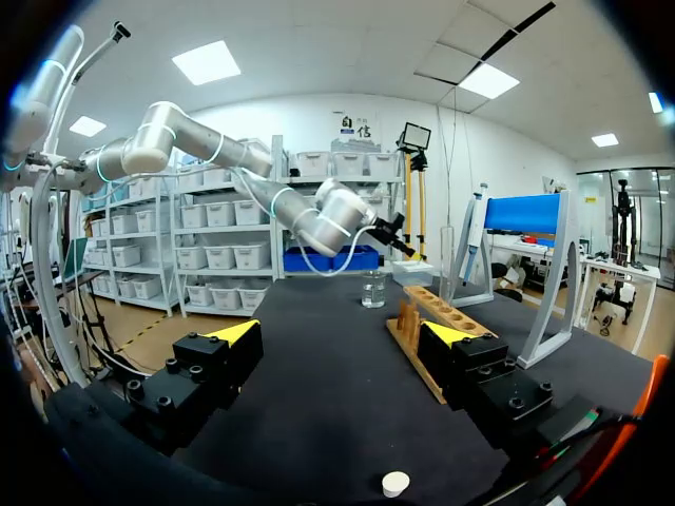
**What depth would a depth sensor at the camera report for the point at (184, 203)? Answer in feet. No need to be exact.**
7 feet

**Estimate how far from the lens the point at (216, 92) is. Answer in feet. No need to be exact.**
6 feet

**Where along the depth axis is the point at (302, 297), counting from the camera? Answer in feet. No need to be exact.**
2 feet

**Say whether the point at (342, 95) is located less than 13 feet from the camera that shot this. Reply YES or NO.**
YES

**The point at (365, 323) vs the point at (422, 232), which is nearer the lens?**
the point at (365, 323)

